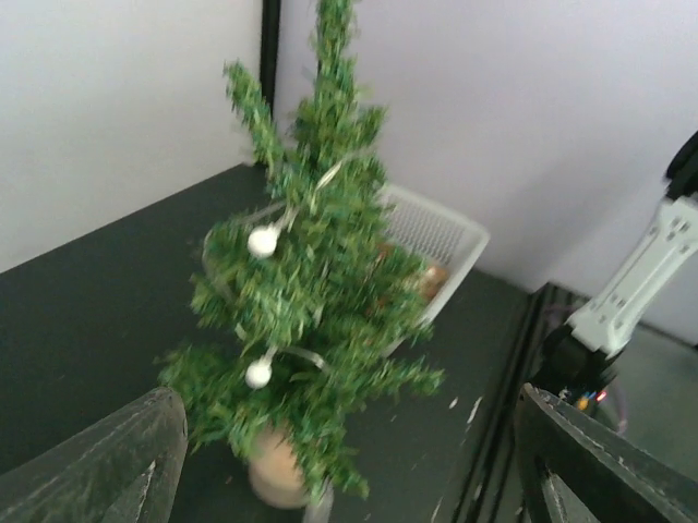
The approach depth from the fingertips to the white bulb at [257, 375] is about 14.3 cm.
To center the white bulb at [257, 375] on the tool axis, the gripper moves 6.1 cm left and 11.0 cm down.
